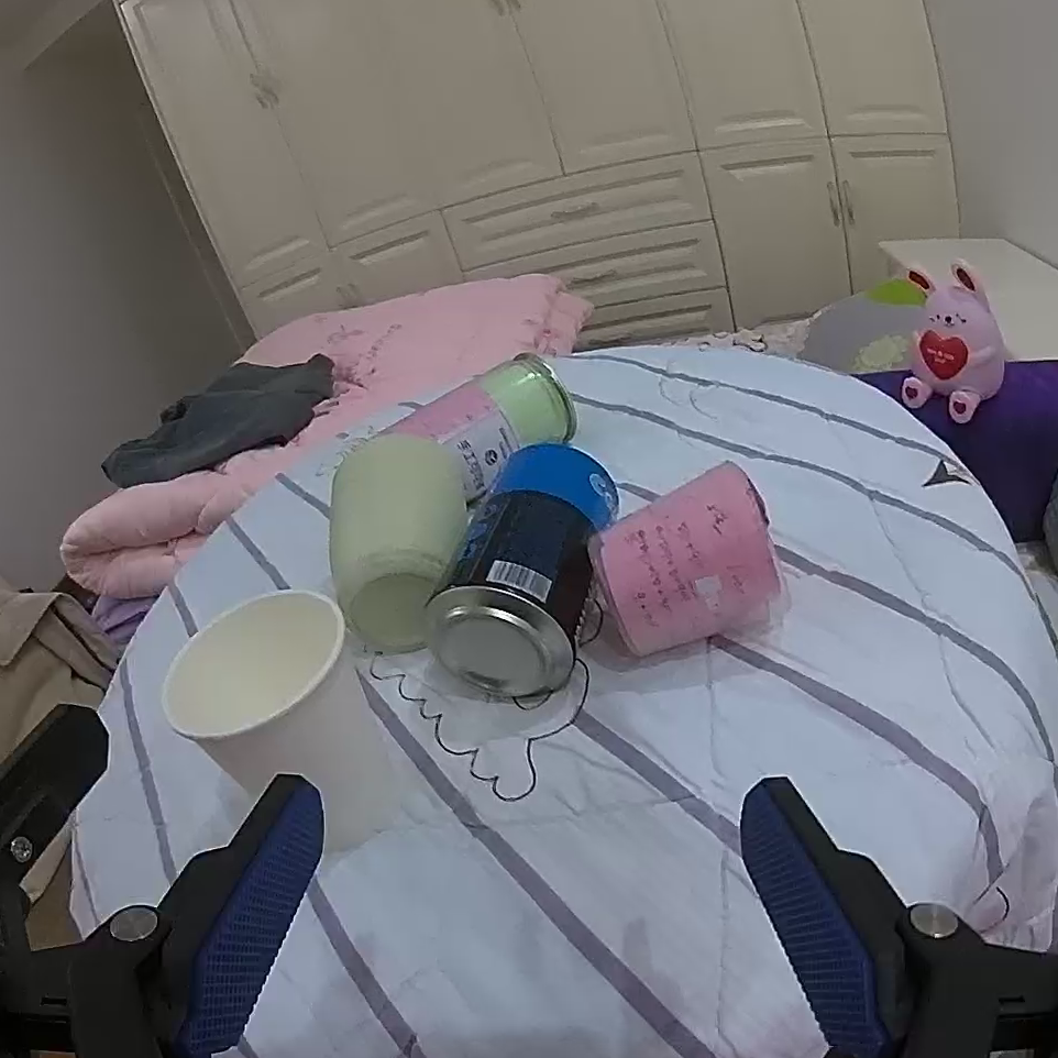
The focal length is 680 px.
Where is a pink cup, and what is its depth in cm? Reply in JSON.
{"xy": [684, 570], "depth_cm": 25.1}
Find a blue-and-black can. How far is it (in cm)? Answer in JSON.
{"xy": [507, 609], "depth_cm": 25.9}
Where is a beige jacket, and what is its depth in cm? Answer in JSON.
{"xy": [0, 654], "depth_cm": 72.5}
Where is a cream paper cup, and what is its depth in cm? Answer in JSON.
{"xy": [220, 684], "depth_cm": 24.3}
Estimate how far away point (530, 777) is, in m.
0.259
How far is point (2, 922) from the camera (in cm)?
7.9
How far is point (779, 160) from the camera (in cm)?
154.6
